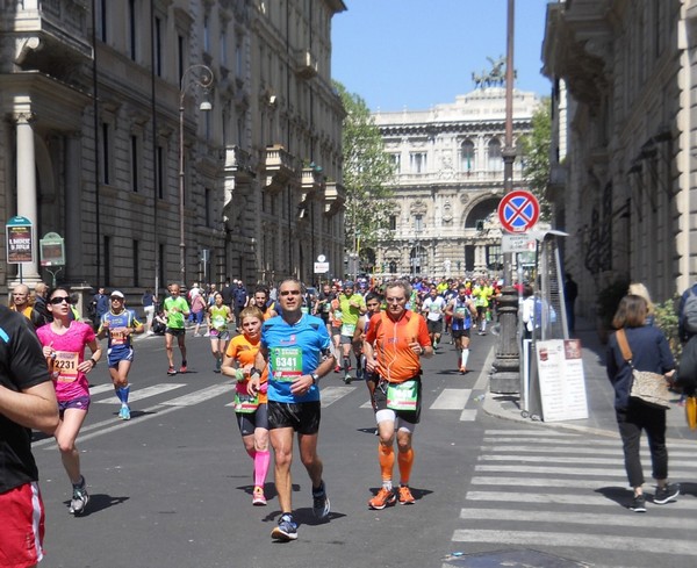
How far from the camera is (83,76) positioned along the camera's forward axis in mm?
34562

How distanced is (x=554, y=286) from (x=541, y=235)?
941 millimetres

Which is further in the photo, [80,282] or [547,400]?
[80,282]

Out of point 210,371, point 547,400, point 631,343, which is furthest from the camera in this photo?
point 210,371

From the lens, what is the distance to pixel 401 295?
8852 millimetres

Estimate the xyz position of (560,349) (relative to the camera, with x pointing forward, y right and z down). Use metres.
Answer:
(13.65, 2.66, 0.82)

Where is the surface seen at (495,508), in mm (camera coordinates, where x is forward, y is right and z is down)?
(8359, 1131, 1725)

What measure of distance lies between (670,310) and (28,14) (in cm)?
2062

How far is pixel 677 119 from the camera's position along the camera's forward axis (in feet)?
62.9

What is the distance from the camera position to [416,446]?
12.0 meters

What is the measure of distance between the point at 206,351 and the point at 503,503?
2159cm

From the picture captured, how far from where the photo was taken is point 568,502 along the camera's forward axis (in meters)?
8.61

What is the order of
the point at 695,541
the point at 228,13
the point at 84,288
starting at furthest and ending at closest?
the point at 228,13
the point at 84,288
the point at 695,541

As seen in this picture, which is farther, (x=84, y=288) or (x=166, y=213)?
(x=166, y=213)

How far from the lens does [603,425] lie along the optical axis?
44.2ft

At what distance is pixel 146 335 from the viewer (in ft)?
124

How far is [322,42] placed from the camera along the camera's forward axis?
7688 cm

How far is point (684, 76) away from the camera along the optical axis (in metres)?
18.6

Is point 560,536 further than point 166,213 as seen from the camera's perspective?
No

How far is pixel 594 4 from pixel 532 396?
21.2 meters

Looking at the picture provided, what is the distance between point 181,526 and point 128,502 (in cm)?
114

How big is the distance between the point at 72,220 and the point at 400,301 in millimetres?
26661

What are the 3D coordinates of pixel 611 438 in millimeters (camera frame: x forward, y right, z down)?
(12641, 3062, 1798)
